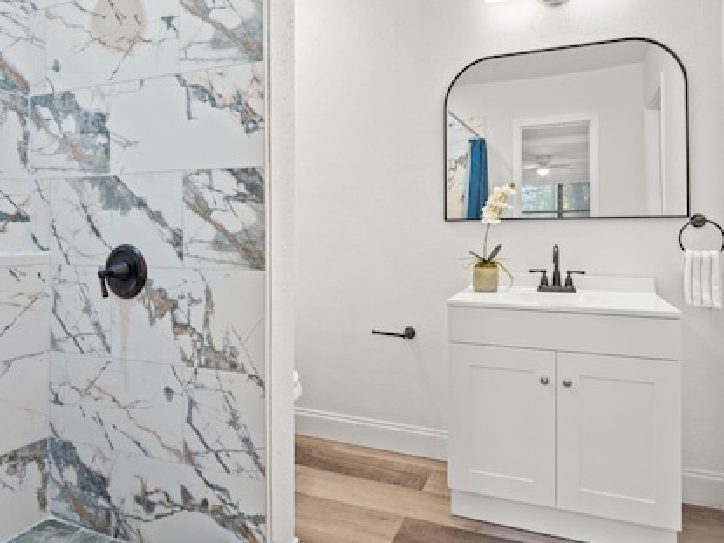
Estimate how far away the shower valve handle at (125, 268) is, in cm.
138.3
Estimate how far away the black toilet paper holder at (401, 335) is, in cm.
222.6
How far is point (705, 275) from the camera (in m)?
1.712
